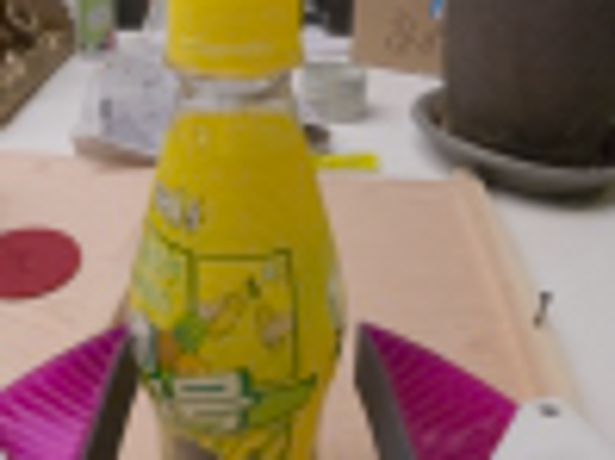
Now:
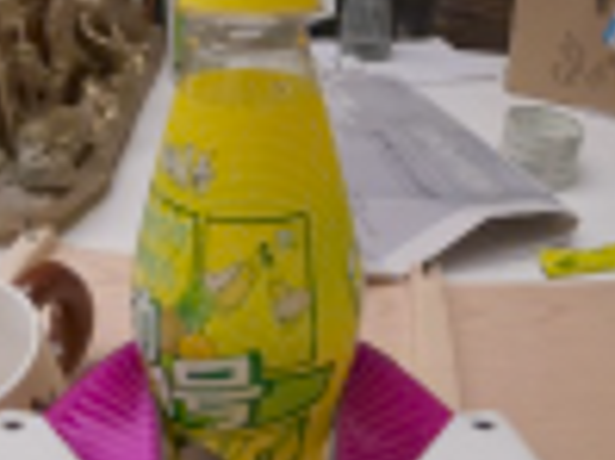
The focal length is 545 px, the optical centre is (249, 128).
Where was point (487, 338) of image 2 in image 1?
hidden
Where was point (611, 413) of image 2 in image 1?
hidden
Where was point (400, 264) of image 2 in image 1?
hidden
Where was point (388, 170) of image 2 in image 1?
hidden
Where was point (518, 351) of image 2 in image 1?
hidden
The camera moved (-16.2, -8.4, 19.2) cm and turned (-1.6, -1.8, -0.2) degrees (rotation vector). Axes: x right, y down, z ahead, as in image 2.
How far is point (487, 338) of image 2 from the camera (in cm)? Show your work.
In image 1: hidden, so can't triangulate
Estimated depth ~ 30.0 cm
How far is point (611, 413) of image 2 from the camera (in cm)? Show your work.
In image 1: hidden, so can't triangulate
Estimated depth ~ 22.6 cm
